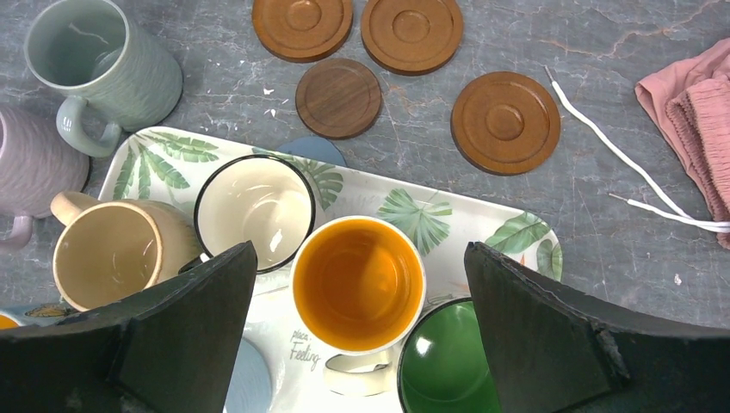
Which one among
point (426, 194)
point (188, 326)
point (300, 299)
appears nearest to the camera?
point (188, 326)

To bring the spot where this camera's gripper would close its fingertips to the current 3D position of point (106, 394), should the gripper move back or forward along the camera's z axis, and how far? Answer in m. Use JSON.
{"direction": "back", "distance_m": 0.085}

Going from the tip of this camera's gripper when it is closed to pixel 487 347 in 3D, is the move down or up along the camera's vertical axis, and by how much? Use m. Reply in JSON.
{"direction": "down", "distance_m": 0.030}

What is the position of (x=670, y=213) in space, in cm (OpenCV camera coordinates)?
(30.5, 0.6, 36.7)

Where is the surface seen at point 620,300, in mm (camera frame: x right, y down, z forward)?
(246, 89, 354)

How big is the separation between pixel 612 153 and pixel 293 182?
325 millimetres

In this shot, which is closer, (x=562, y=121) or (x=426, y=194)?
(x=426, y=194)

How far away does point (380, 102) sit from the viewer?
385mm

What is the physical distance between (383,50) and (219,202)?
0.773 ft

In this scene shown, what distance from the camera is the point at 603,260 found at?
0.360 metres

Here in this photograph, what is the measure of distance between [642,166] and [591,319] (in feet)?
1.286

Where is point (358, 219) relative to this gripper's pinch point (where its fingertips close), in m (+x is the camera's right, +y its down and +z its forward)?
(-0.001, -0.009, 0.095)

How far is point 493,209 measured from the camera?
0.358 meters

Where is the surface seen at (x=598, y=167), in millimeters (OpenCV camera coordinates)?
(240, -41, 376)

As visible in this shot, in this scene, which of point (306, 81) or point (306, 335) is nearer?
point (306, 335)

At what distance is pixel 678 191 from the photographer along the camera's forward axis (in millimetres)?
371

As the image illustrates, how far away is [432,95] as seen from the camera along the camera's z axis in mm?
392

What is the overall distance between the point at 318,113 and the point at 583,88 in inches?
11.07

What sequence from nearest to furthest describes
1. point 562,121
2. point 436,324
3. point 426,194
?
point 436,324 → point 426,194 → point 562,121

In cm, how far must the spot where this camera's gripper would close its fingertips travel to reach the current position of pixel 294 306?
10.4

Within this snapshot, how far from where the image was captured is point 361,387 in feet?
0.815

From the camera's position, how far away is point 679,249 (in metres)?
0.361

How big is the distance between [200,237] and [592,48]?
17.09 inches

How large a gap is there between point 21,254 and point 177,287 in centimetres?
40.6

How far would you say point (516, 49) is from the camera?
0.400 meters

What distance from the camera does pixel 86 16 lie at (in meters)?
0.337
